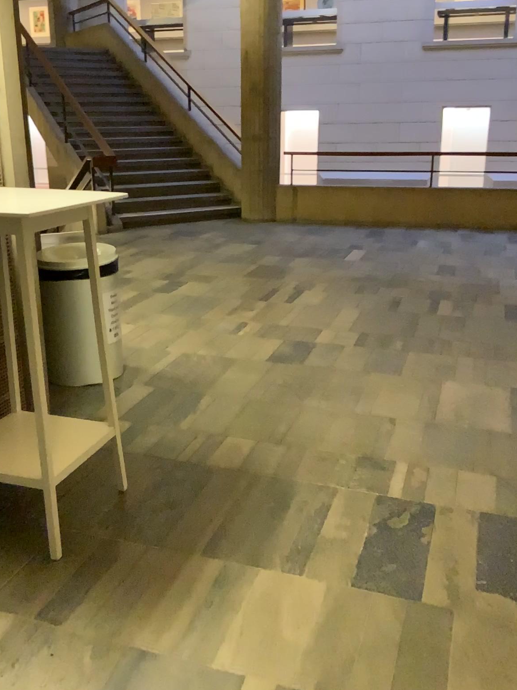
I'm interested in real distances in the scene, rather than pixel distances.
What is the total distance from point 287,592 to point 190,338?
263 centimetres

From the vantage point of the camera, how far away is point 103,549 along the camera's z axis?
97.2 inches

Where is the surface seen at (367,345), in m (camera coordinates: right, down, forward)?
(0.69, 0.00, 4.56)

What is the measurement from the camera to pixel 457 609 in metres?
2.18

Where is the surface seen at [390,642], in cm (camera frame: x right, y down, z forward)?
(37, 83, 204)

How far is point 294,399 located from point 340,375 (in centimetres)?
43

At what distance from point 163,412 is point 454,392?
153 centimetres

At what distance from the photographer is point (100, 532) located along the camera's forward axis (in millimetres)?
2568

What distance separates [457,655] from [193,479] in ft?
4.20

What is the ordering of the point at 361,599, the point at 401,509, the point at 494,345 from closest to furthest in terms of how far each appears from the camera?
the point at 361,599 < the point at 401,509 < the point at 494,345

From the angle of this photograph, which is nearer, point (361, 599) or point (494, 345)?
point (361, 599)

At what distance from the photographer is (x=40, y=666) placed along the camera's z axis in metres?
1.95

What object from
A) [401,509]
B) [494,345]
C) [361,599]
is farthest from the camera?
[494,345]

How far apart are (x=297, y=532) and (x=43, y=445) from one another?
94cm

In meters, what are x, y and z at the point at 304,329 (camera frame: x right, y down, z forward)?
(0.32, -0.11, 4.93)

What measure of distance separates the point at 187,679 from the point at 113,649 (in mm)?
242

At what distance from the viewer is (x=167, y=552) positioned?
2456mm

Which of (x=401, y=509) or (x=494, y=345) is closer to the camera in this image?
(x=401, y=509)

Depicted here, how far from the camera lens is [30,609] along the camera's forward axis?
2.16 metres

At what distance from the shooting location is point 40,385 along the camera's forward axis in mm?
2306

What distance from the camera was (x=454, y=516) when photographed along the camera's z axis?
8.74 feet

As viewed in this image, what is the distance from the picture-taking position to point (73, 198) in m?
2.43
